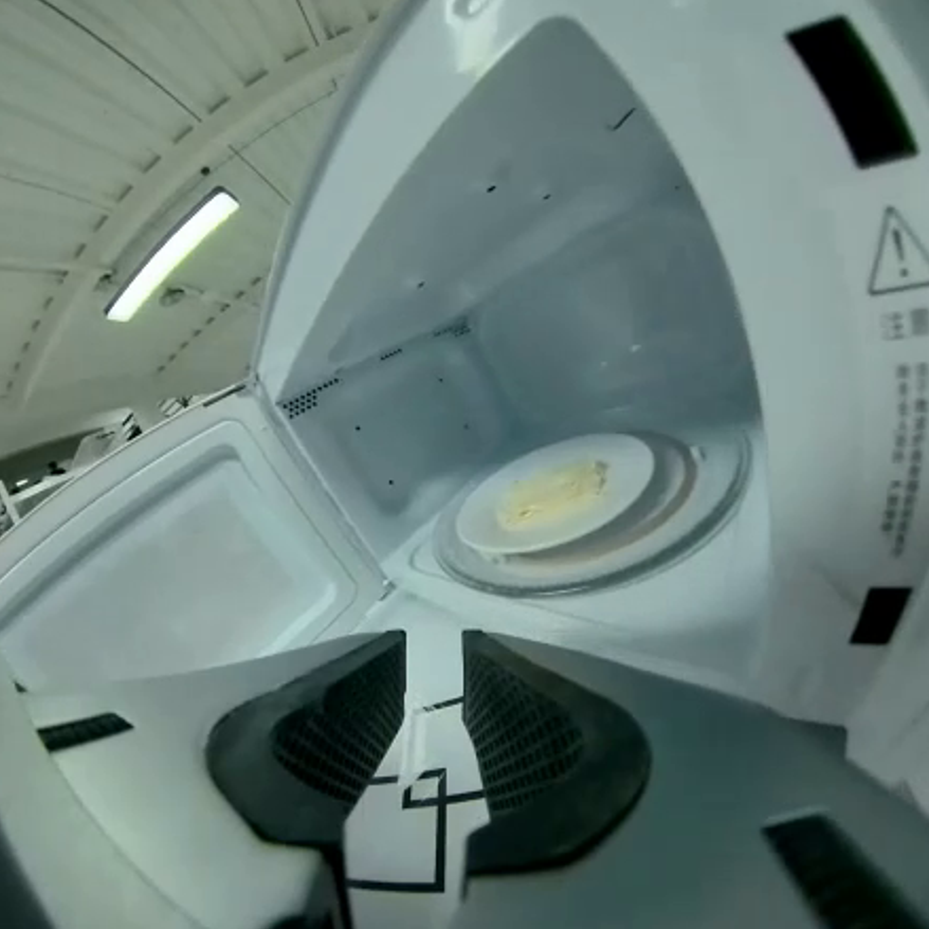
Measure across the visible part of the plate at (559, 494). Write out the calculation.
Physical span: about 14.3 cm
Edges: (459, 537), (653, 453)
Apparent span = sqrt((653 - 459)^2 + (537 - 453)^2) = 211 px
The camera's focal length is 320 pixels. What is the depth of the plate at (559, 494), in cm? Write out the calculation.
Distance = focal length * physical span / apparent span = 320 * 14.3 / 211 = 21.7 cm
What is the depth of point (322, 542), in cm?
26.6
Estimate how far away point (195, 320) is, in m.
2.797
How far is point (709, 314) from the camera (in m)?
0.206
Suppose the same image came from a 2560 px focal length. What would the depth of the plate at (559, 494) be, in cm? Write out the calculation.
Distance = focal length * physical span / apparent span = 2560 * 14.3 / 211 = 173.5 cm
